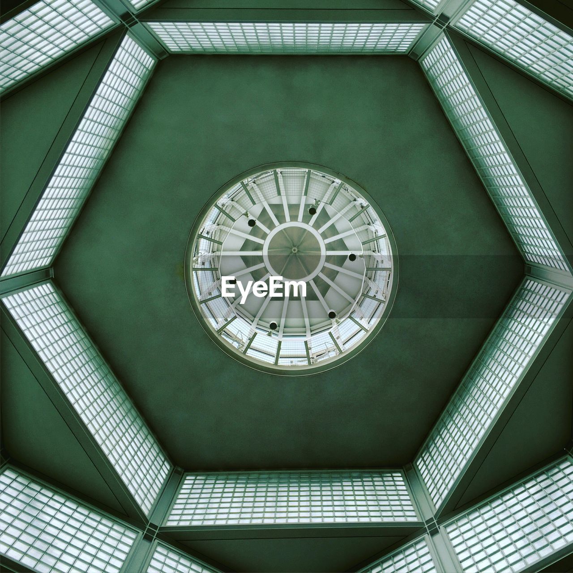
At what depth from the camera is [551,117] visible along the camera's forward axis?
453 inches

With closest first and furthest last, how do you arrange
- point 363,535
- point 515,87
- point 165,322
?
1. point 515,87
2. point 363,535
3. point 165,322

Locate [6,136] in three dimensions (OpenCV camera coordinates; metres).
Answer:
(-6.65, -3.56, 11.09)

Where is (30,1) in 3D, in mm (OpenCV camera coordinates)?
(-5111, -5701, 9320)

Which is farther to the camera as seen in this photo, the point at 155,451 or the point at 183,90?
the point at 155,451

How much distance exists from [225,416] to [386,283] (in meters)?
7.69

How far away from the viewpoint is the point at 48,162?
37.5 ft

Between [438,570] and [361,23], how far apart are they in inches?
573

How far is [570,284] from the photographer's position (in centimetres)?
1232

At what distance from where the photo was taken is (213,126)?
14.7m

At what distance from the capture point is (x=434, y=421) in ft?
56.2

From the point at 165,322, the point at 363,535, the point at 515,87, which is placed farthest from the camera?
the point at 165,322

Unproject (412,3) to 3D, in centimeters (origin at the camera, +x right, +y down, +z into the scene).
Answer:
(319, -715, 1180)

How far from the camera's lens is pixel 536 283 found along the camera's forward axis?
1449cm

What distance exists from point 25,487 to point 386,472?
11.8 meters

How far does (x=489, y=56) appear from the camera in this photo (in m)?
11.8

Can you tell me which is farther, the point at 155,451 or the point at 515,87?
the point at 155,451

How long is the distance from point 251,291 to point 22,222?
392 inches

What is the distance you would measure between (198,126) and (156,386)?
9126mm

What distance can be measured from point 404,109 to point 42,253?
1189 cm

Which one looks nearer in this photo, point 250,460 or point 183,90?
point 183,90

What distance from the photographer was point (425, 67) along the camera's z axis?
1381 centimetres

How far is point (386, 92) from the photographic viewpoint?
1427 centimetres
